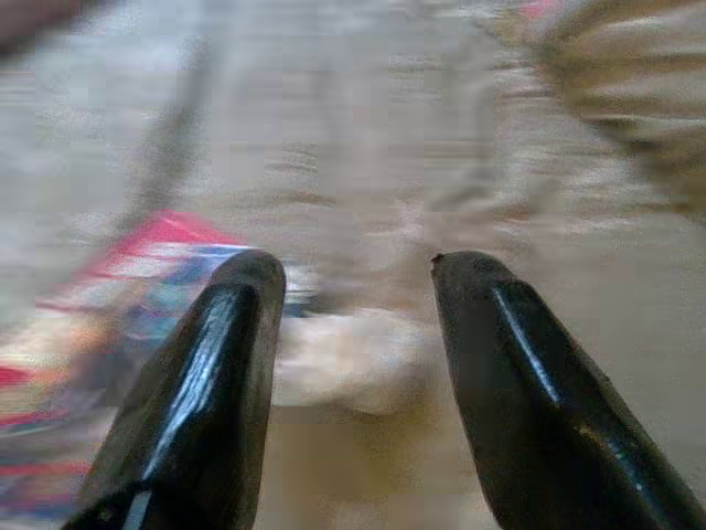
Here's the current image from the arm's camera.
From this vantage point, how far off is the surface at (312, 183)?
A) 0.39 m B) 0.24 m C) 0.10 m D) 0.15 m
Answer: A
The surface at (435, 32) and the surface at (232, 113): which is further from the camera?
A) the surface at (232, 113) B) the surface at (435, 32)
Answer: B
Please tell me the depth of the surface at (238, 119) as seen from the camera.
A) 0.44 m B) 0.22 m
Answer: A
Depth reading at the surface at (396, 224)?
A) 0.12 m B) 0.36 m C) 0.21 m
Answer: B
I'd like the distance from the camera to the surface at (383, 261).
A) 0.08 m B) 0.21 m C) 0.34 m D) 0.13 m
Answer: C
